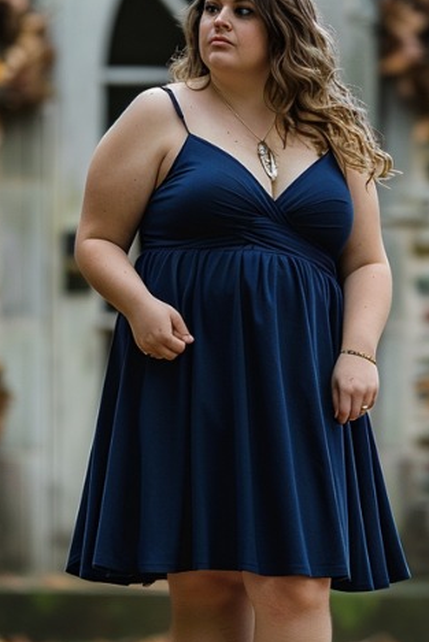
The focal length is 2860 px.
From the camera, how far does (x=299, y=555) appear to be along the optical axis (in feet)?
16.6

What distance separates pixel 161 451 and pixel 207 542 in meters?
0.22

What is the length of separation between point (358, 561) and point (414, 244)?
7303 mm

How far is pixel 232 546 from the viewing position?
5.13 meters

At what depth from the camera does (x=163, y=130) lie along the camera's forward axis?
5.37 metres

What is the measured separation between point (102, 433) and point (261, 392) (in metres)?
0.41

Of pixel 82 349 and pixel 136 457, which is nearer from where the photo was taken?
pixel 136 457

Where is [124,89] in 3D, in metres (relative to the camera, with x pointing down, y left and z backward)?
(-1.06, 0.41, -13.09)

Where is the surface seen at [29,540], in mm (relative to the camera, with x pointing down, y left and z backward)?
(970, 818, -12626)

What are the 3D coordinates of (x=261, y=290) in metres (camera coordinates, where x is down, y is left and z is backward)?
(-0.06, -0.09, -5.27)

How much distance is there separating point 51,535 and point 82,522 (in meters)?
7.23

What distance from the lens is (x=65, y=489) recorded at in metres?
12.7

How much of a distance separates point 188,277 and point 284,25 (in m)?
0.52

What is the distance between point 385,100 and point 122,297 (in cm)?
752

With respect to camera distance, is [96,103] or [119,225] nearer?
[119,225]

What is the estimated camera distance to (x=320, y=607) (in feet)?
17.2

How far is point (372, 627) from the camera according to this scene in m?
11.9

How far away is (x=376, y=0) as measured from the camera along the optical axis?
41.5 ft

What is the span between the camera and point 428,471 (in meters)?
12.6

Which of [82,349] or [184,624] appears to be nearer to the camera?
[184,624]

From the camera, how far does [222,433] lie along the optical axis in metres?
5.22
